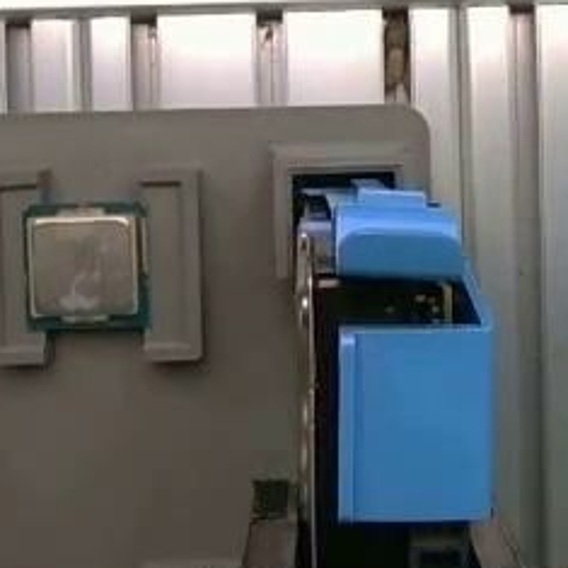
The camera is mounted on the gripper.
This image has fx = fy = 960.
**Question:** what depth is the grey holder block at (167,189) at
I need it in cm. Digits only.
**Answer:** 28.8

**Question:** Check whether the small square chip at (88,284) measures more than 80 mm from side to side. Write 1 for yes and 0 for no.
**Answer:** 0

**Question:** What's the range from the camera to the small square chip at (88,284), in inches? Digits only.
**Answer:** 11.2

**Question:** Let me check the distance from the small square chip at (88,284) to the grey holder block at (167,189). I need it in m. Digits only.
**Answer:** 0.036

